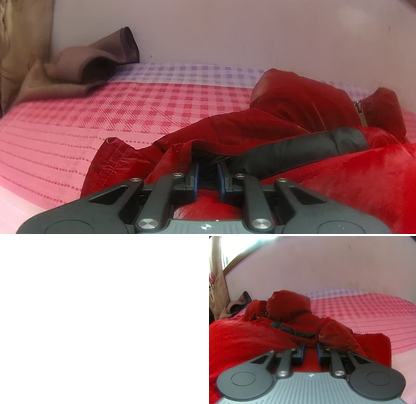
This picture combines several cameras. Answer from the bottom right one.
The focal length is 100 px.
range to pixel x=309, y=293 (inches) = 17.9
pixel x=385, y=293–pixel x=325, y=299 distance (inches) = 12.0
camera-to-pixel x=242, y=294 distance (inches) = 21.3
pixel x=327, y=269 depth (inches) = 15.2
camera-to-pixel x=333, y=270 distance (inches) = 14.9
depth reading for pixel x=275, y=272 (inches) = 17.5
